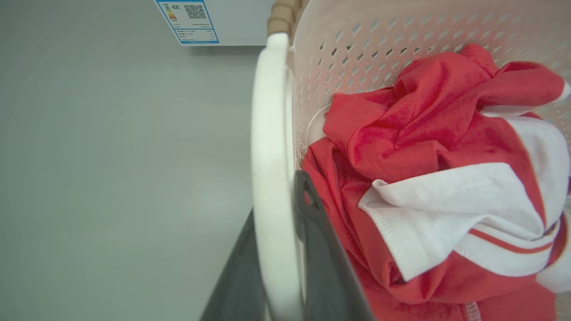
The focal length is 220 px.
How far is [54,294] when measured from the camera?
0.946 feet

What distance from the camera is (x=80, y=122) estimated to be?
1.102 ft

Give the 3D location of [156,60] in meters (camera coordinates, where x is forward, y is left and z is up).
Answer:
(0.359, 0.219, 0.186)

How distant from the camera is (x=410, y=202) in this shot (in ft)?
0.488

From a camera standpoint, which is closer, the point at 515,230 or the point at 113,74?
the point at 515,230

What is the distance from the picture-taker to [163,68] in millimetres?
356

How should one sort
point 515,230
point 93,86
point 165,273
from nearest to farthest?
1. point 515,230
2. point 165,273
3. point 93,86

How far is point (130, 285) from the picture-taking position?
27.9 centimetres

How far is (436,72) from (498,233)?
125 mm

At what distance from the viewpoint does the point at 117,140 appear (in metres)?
0.337

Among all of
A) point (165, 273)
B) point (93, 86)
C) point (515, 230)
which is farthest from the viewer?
point (93, 86)

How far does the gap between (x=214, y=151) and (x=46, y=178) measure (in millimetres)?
278

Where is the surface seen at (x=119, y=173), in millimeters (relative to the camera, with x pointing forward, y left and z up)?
(329, 258, -5)

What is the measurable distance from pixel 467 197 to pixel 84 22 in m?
0.595

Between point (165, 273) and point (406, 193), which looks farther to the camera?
point (165, 273)

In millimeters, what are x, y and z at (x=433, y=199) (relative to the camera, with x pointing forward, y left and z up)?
(145, -100, -20)

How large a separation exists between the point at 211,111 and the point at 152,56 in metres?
0.166

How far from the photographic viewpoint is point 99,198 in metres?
0.321

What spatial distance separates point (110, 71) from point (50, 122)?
12.5cm

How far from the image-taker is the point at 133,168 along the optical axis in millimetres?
332

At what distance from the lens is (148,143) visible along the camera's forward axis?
33.8 centimetres

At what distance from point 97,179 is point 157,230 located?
13.6 centimetres
